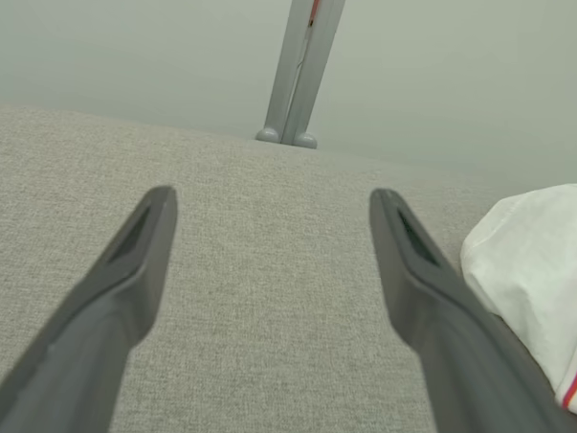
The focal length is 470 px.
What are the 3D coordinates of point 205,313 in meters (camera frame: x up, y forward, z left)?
(-0.050, 0.247, 0.043)

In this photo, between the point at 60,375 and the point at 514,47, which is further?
the point at 514,47

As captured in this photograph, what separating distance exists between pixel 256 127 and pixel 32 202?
516mm

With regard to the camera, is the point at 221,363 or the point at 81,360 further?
the point at 221,363

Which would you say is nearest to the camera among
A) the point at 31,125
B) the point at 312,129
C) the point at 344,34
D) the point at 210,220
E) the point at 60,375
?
the point at 60,375

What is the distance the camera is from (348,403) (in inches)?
8.94

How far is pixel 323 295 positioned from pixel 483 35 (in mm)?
628

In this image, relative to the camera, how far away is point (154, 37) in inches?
25.81

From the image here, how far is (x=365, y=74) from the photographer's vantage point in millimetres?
740

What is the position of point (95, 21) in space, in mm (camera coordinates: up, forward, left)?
(277, 629, 274)

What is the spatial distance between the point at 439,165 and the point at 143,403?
0.76 metres

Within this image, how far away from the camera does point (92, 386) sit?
6.7 centimetres

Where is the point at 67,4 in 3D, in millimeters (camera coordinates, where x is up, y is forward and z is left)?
(295, 610, 307)

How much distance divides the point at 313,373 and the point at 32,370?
187mm

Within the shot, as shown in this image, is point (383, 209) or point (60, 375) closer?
point (60, 375)

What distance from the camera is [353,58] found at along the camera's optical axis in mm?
722

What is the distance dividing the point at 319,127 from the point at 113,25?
1.178 ft

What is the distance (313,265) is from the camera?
29.7 centimetres

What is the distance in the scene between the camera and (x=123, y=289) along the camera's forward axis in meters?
0.08

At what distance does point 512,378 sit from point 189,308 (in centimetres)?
19.9

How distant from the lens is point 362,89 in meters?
0.75

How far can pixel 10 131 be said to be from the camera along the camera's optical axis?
0.35 meters

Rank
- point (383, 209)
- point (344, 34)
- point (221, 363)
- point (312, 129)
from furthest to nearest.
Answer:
1. point (312, 129)
2. point (344, 34)
3. point (221, 363)
4. point (383, 209)
